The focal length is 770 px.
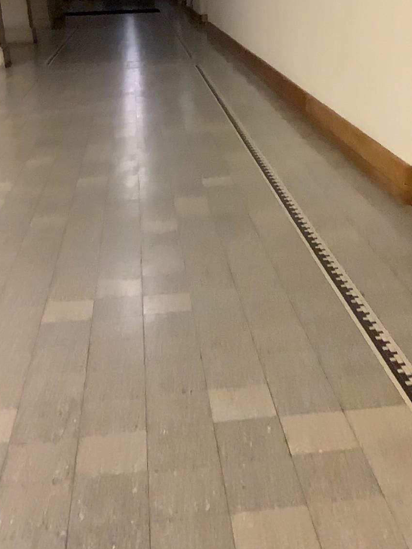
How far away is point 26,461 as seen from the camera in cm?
223

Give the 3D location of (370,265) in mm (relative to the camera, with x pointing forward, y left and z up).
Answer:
(3441, -737, 39)

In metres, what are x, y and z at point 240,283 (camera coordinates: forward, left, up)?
(3.36, -0.15, -0.04)

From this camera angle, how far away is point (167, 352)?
2810 millimetres

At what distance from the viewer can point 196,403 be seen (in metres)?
2.48

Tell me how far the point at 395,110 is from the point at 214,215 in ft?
3.90

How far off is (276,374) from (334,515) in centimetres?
73

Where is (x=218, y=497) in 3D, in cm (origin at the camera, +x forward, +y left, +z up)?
(204, -3, -58)

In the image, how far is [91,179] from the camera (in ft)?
16.2

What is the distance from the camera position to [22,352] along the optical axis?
2.84 meters

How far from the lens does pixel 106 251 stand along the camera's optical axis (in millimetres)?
3782

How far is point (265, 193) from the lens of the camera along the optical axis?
450cm

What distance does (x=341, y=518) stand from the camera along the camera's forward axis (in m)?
1.94

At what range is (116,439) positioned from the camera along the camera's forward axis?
91.0 inches
